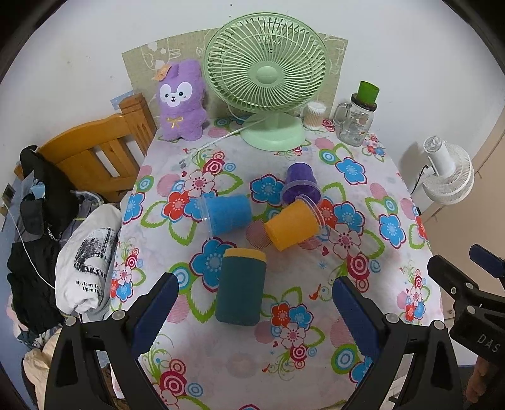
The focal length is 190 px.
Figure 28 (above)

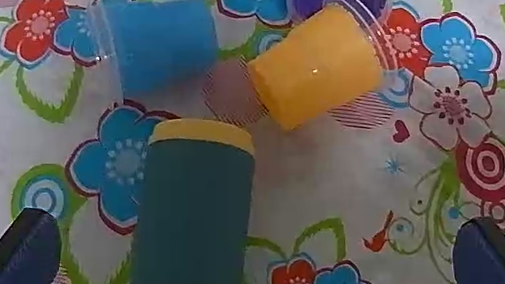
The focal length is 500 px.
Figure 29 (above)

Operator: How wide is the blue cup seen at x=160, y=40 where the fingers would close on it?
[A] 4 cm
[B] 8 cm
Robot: B
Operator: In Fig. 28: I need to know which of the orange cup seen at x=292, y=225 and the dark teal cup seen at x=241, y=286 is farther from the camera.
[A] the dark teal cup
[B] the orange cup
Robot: B
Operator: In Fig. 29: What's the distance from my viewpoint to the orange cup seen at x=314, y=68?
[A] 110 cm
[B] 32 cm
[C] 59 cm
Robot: B
